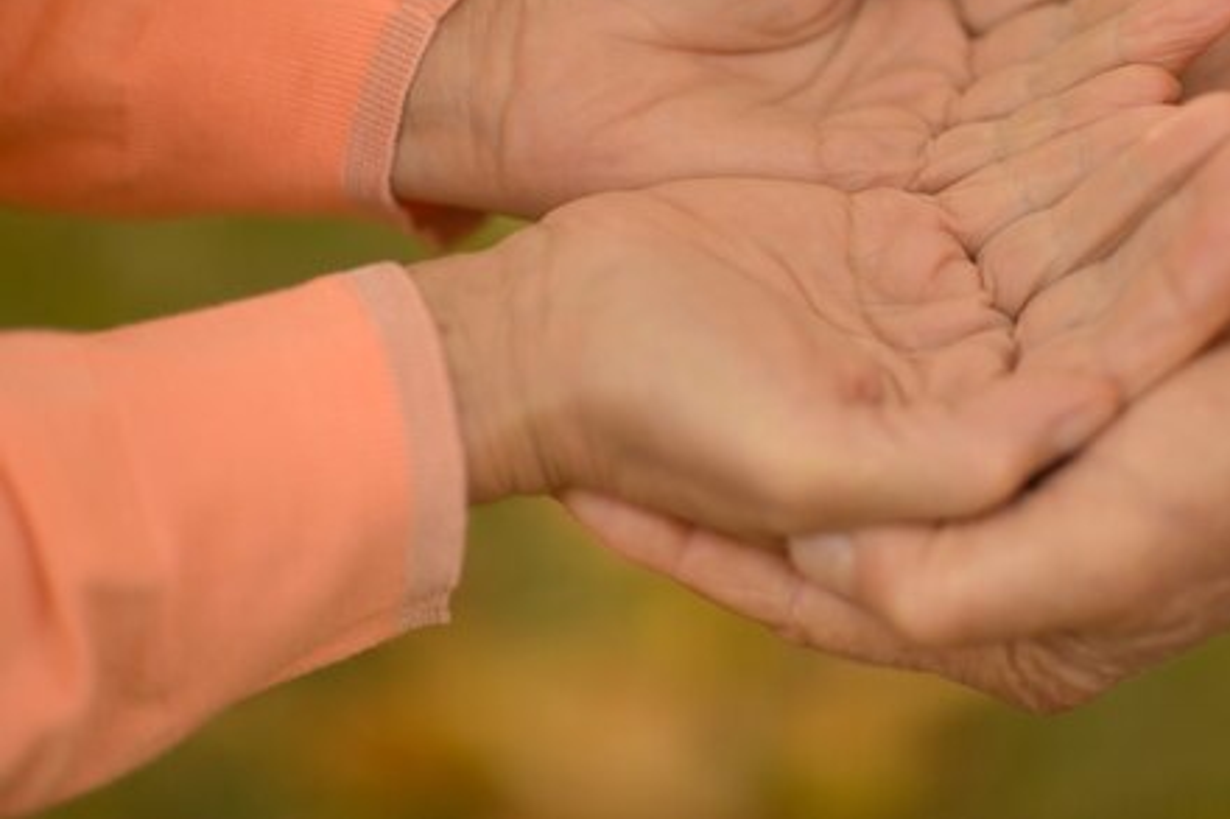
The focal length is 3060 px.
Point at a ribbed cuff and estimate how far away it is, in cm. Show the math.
Pixel: (423, 440)
Opposite edges: (398, 266), (445, 619)
Size in pixels = √((445 - 398)² + (619 - 266)²) = 356 px
Actual size ≈ 7.5 cm
Distance = focal length · actual size / size in pixels = 3060 · 7.5 / 356 = 64.5 cm
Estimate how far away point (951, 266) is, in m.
0.689
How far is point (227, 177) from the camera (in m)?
0.771
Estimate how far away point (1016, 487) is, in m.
0.615
